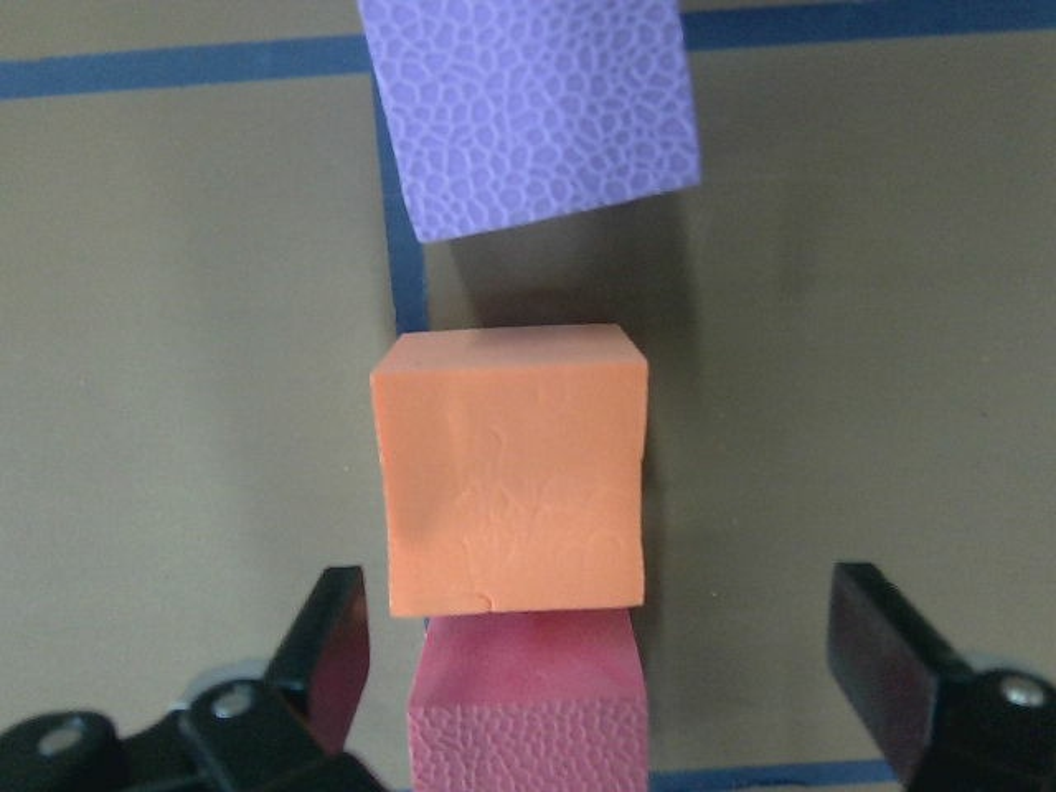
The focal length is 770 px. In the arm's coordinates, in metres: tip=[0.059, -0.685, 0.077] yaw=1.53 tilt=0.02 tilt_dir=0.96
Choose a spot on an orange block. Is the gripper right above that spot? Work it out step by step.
Orange block: at (512, 428)
Spot straight below the gripper: (591, 541)
Gap right in the image ≈ -0.017 m
Gap up in the image ≈ 0.027 m
Image right, in the arm's axes = (cos(yaw), sin(yaw)) = (cos(1.53), sin(1.53)) = (0.041, 0.999)
Image up, in the arm's axes = (-sin(yaw), cos(yaw)) = (-0.999, 0.041)
Move = gap right × image right + gap up × image up = -0.017 × (0.041, 0.999) + 0.027 × (-0.999, 0.041) = (-0.028, -0.016) m
New position = tip + move = (0.059, -0.685) + (-0.028, -0.016) = (0.031, -0.701) m
Length of the move = √((-0.028)² + (-0.016)²) = 0.032 m
Lined up (within 0.02 m)? 0.032 ≥ 0.02, so no
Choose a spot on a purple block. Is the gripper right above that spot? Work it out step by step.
Purple block: at (533, 111)
Spot straight below the gripper: (591, 541)
Gap right in the image ≈ -0.012 m
Gap up in the image ≈ 0.094 m
Image right, in the arm's axes = (cos(yaw), sin(yaw)) = (cos(1.53), sin(1.53)) = (0.041, 0.999)
Image up, in the arm's axes = (-sin(yaw), cos(yaw)) = (-0.999, 0.041)
Move = gap right × image right + gap up × image up = -0.012 × (0.041, 0.999) + 0.094 × (-0.999, 0.041) = (-0.094, -0.008) m
New position = tip + move = (0.059, -0.685) + (-0.094, -0.008) = (-0.035, -0.693) m
Length of the move = √((-0.094)² + (-0.008)²) = 0.094 m
Lined up (within 0.02 m)? 0.094 ≥ 0.02, so no
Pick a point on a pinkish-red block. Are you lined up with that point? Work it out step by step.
Pinkish-red block: at (525, 700)
Spot straight below the gripper: (591, 541)
Gap right in the image ≈ -0.016 m
Gap up in the image ≈ -0.045 m
Image right, in the arm's axes = (cos(yaw), sin(yaw)) = (cos(1.53), sin(1.53)) = (0.041, 0.999)
Image up, in the arm's axes = (-sin(yaw), cos(yaw)) = (-0.999, 0.041)
Move = gap right × image right + gap up × image up = -0.016 × (0.041, 0.999) + (-0.045) × (-0.999, 0.041) = (0.044, -0.018) m
New position = tip + move = (0.059, -0.685) + (0.044, -0.018) = (0.103, -0.703) m
Length of the move = √(0.044² + (-0.018)²) = 0.048 m
Lined up (within 0.02 m)? 0.048 ≥ 0.02, so no
